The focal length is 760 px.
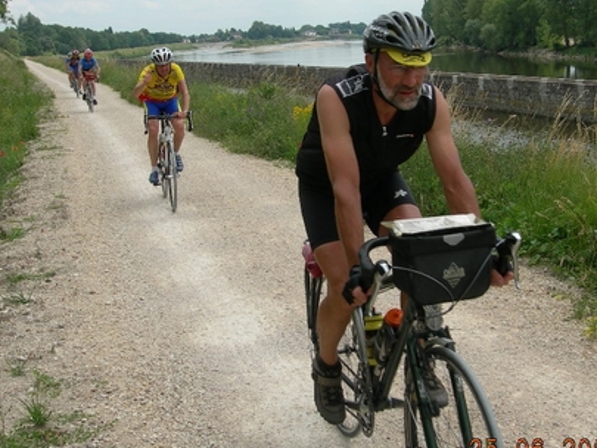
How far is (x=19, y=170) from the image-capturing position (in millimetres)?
12794

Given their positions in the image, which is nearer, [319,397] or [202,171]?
[319,397]

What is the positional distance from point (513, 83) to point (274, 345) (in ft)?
82.7

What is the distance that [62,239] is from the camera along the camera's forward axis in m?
8.22

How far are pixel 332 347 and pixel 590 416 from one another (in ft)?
5.11

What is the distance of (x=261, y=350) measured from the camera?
5254mm

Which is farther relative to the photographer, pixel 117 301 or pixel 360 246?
pixel 117 301

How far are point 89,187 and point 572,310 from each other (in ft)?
24.7

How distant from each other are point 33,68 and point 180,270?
63165 millimetres

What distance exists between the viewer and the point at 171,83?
32.6ft

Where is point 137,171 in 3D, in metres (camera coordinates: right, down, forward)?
(-2.55, -0.84, 12.26)

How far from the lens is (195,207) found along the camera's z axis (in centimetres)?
963

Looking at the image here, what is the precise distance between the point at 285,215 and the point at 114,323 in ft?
11.0

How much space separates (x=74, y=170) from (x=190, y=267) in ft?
20.1

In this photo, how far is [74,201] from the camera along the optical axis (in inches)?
400

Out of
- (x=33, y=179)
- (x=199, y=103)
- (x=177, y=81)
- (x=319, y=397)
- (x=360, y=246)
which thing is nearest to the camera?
(x=360, y=246)

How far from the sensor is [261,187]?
34.6 feet

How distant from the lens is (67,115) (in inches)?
880

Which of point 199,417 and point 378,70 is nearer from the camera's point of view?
point 378,70

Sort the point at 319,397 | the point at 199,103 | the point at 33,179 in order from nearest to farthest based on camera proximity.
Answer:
the point at 319,397
the point at 33,179
the point at 199,103

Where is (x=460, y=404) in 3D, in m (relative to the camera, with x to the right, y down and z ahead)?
(0.59, 0.65, 2.76)

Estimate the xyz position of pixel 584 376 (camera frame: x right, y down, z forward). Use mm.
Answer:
(1729, 923, 4560)

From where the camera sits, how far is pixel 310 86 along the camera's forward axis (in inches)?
1150
